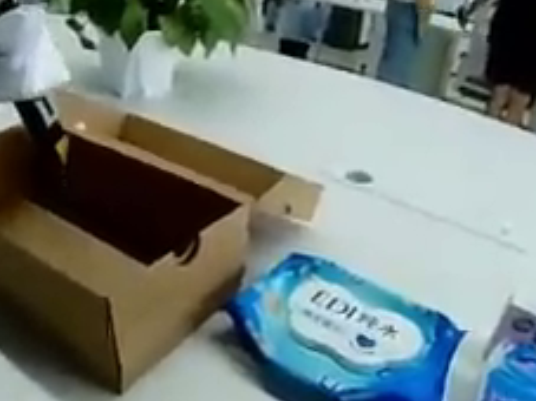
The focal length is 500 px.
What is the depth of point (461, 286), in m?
0.503
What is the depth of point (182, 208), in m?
0.429
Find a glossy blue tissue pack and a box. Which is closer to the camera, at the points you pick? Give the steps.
Glossy blue tissue pack: pixel (334, 338), depth: about 36.0 cm
Box: pixel (114, 260), depth: about 45.0 cm
Compare the depths: 36.0 < 45.0
Closer: glossy blue tissue pack
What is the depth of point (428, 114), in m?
1.044
